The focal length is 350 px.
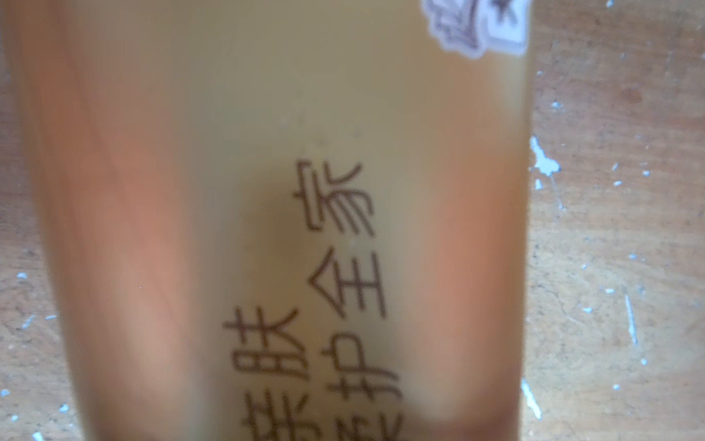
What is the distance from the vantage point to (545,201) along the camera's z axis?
5.67 inches

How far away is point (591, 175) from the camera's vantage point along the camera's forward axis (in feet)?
0.49

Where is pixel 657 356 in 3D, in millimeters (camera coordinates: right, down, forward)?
(126, 54, 160)

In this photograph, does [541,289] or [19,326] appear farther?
[541,289]

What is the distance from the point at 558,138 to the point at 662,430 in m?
0.13

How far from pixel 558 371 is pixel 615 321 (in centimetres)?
3.0

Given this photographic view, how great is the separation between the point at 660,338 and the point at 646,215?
0.05 meters

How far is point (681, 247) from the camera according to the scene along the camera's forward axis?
0.524 ft

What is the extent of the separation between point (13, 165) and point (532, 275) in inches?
7.41

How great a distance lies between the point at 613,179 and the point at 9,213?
0.718 feet

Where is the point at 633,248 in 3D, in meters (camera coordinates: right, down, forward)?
(0.111, 0.011, 0.154)

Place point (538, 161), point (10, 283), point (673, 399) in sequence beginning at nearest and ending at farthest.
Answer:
point (10, 283)
point (538, 161)
point (673, 399)

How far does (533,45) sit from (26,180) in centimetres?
18.1

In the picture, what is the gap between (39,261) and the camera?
103mm

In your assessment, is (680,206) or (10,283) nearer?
(10,283)

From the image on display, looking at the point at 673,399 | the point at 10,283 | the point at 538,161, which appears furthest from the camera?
the point at 673,399

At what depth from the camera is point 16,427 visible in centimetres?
10.3

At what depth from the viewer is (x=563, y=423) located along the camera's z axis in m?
0.15

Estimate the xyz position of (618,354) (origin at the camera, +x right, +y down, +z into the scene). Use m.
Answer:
(0.108, 0.053, 0.156)

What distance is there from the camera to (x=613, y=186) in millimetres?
151

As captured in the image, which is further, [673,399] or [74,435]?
[673,399]

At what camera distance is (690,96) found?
15.6cm

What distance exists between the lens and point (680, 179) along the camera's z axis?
0.516 feet
